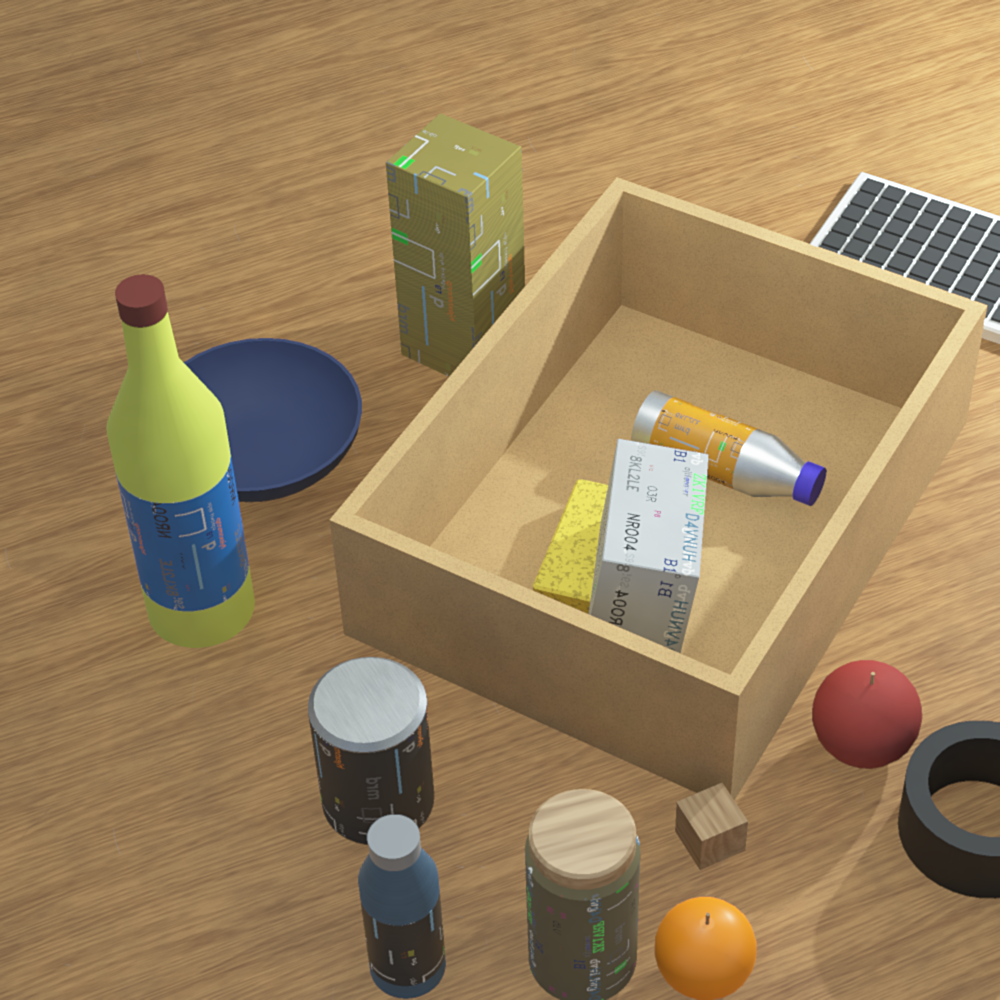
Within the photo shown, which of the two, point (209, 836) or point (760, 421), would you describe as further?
point (760, 421)

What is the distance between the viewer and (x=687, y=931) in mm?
1346

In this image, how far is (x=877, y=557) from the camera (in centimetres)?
159.4

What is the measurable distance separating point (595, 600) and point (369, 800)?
199mm

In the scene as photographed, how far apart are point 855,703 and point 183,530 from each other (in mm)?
451

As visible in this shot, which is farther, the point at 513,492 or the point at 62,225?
the point at 62,225

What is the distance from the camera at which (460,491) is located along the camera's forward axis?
1.640m

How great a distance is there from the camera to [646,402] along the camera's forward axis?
1.654 metres

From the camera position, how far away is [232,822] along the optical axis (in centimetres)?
147.4

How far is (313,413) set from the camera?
1.713 meters

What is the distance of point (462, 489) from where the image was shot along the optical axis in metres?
1.642

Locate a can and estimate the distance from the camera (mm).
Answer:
[371,745], 1379 mm

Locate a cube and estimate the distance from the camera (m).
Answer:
(711, 826), 1.422 m

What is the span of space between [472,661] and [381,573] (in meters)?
0.086

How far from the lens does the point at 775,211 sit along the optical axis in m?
1.870

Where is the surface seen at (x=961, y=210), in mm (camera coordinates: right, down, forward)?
(376, -236, 1839)

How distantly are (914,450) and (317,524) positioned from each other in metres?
0.432

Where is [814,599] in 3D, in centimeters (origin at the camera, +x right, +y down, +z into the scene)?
(20.5, 6.5, 146.8)

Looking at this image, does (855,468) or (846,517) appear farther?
(855,468)
